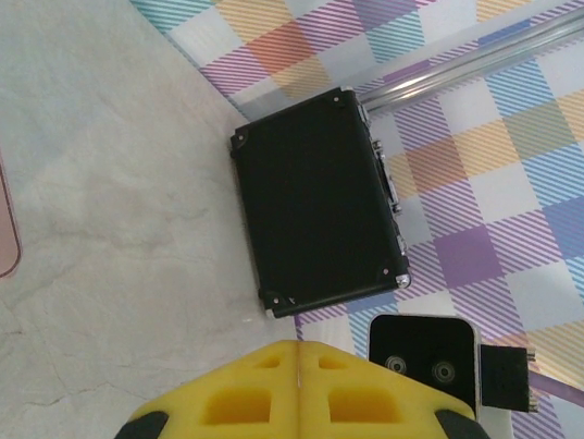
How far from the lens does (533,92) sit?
0.73 metres

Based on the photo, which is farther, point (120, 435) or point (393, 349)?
point (393, 349)

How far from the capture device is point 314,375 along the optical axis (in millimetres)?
75

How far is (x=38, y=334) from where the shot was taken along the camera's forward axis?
0.30 metres

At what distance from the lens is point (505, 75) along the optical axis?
0.76 meters

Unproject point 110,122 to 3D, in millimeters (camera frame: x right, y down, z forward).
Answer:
(-185, -99, 432)

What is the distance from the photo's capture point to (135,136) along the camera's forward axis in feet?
1.52

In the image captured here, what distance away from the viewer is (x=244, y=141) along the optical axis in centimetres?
65.9

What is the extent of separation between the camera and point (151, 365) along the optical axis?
1.280 ft

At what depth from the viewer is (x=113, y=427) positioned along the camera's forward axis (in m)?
0.33

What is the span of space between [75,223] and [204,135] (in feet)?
0.97

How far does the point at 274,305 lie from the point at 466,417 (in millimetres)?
552

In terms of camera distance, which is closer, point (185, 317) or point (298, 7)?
point (185, 317)

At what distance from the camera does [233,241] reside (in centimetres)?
60.1

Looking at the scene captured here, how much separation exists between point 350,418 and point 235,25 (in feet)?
2.13

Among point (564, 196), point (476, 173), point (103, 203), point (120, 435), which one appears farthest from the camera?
point (476, 173)

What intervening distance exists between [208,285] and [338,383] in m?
0.46

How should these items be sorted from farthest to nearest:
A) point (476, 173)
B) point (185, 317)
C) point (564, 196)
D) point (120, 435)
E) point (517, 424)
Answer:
point (476, 173)
point (564, 196)
point (517, 424)
point (185, 317)
point (120, 435)

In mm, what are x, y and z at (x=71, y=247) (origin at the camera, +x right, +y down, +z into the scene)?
(-178, 23, 345)

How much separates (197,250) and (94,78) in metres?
0.22

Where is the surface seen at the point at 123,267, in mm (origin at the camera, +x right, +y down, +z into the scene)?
(-154, 44, 393)

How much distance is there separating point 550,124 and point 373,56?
1.051ft

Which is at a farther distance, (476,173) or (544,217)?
(476,173)
